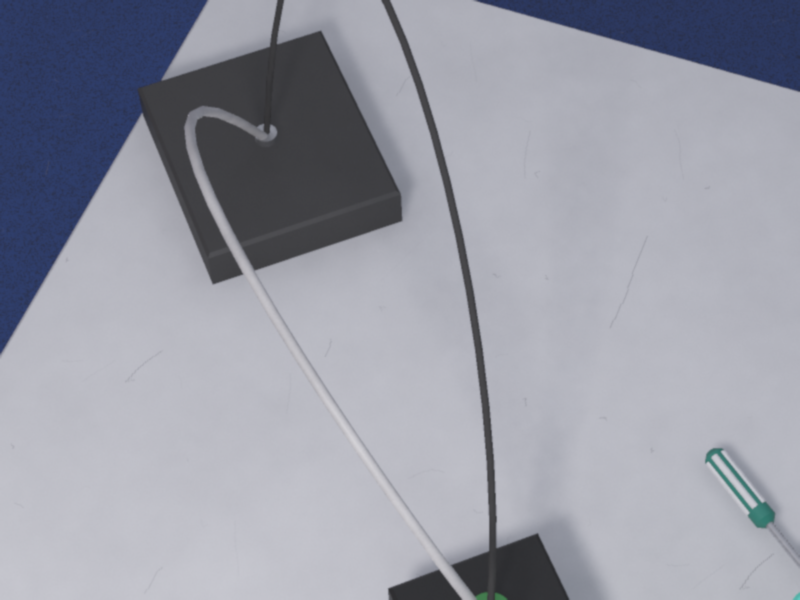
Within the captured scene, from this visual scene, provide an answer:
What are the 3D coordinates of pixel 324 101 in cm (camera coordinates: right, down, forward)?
(-4.3, -11.4, 120.7)

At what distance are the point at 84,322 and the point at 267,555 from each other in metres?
0.179

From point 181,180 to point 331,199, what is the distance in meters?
0.085

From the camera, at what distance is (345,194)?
117.1 centimetres

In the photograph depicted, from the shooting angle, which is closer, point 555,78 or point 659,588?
point 659,588

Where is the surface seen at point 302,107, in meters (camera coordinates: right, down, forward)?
(-0.056, -0.110, 1.205)

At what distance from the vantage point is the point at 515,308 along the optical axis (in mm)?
1161

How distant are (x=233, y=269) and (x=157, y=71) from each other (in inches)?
38.88

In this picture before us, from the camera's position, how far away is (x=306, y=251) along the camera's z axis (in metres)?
1.182

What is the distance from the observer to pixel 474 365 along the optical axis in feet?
3.747

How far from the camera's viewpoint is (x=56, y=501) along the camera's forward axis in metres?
1.104

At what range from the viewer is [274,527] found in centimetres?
109.2

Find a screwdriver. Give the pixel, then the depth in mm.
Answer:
(747,496), 1079 mm

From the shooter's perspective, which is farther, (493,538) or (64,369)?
(64,369)

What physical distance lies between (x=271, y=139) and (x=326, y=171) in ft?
0.121

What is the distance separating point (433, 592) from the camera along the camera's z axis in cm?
101.6

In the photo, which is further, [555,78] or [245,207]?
[555,78]

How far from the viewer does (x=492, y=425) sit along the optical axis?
1121mm
